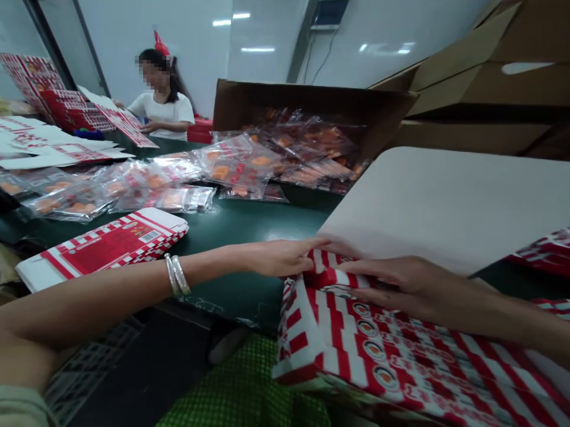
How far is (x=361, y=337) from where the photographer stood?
22.3cm

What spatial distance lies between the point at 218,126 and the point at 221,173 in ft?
1.111

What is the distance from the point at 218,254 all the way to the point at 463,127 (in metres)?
1.286

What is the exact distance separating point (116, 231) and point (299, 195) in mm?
663

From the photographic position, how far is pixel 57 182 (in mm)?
440

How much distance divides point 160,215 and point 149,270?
0.314 metres

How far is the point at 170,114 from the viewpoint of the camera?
1132 millimetres

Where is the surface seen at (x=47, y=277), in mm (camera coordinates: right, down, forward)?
(-384, 144, 207)

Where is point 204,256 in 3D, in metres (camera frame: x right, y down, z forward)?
(-0.081, 0.060, 0.179)

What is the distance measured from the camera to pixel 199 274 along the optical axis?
17.5 centimetres

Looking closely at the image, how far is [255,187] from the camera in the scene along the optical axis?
69.0 centimetres

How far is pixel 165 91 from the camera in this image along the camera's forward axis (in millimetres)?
1068

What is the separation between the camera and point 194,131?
5.702ft

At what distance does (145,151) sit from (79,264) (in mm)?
1446

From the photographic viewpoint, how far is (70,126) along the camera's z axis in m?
0.896

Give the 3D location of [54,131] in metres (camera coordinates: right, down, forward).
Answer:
(-1.252, -0.621, 0.696)

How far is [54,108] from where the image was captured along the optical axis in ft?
2.620

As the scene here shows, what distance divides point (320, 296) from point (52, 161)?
105.0 cm
